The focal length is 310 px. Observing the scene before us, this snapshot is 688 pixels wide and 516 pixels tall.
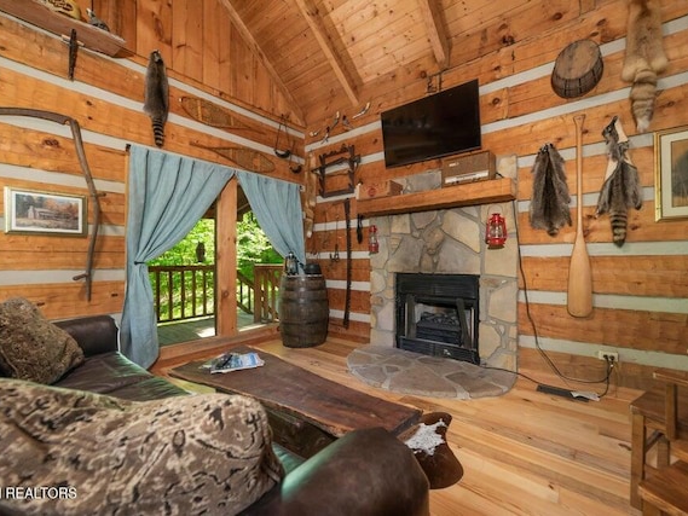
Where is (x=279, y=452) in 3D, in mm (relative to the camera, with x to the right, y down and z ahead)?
(-181, 560, 890)

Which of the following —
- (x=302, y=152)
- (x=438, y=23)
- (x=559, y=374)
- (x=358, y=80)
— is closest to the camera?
(x=559, y=374)

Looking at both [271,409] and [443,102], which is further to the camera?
[443,102]

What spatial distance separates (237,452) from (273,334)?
3569 mm

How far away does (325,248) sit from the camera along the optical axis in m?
4.02

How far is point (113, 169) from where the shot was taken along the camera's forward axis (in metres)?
2.74

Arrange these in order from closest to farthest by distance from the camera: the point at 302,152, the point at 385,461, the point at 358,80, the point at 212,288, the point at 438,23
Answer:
the point at 385,461 < the point at 438,23 < the point at 358,80 < the point at 302,152 < the point at 212,288

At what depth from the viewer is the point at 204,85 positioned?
3.33 m

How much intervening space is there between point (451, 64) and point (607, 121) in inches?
57.8

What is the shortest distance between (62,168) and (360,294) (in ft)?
9.50

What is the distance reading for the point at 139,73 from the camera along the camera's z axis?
9.50ft

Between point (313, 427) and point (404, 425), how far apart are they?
43 cm

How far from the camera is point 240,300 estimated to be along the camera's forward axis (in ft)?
19.1

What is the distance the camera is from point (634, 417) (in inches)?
47.5

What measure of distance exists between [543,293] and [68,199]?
3859 millimetres

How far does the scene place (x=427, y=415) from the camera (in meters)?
1.93

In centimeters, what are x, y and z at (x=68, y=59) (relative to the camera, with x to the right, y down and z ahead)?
(-218, -158, 253)

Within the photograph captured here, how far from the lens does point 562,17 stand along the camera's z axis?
7.64ft

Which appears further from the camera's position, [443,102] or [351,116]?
[351,116]

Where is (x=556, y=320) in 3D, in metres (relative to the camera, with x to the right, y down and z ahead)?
(1.69, 0.50, 2.34)

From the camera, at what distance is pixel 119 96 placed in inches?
109

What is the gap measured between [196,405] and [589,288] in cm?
264

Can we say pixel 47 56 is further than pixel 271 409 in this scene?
Yes
